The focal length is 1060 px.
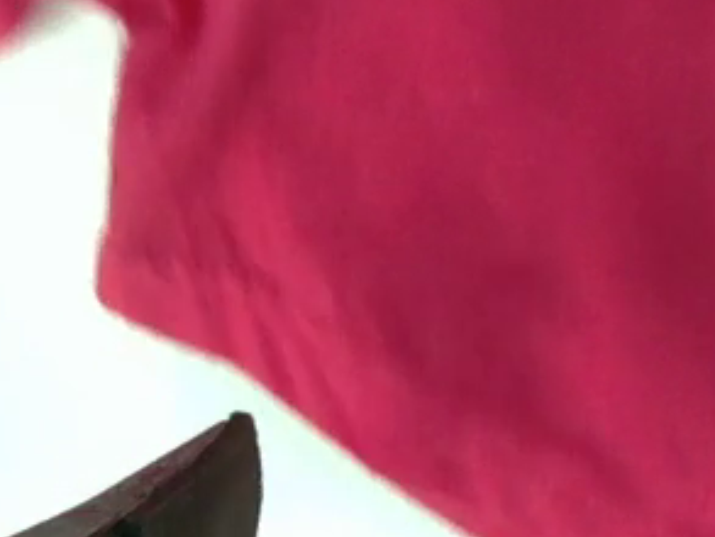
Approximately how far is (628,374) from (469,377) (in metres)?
0.030

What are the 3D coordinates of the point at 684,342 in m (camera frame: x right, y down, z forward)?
(0.057, 0.013, 0.177)

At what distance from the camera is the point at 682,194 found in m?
0.168

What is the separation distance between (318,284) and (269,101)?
0.034 metres

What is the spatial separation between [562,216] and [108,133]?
8.3 centimetres

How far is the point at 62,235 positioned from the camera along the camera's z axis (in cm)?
22.0

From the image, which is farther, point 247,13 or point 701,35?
point 247,13

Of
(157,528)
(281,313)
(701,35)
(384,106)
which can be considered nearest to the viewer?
(157,528)

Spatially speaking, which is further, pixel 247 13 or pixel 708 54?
pixel 247 13

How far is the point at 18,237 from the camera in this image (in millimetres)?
224

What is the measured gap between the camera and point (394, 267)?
19.2 centimetres

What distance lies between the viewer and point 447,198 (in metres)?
0.183

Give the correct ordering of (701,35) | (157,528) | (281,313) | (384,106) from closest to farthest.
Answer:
(157,528) < (701,35) < (384,106) < (281,313)

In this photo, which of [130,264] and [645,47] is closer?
[645,47]

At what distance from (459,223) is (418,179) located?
0.034 ft

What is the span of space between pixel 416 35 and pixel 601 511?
9.4 cm

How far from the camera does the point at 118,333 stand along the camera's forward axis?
224 mm

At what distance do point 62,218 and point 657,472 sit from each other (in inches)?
4.90

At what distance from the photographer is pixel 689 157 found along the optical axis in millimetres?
165

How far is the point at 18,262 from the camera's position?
0.226 metres

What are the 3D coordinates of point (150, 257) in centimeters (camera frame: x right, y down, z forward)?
(-3.8, -0.2, 20.8)

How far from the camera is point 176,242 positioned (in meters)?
0.205

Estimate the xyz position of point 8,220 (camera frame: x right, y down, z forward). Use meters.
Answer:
(-0.067, -0.009, 0.223)
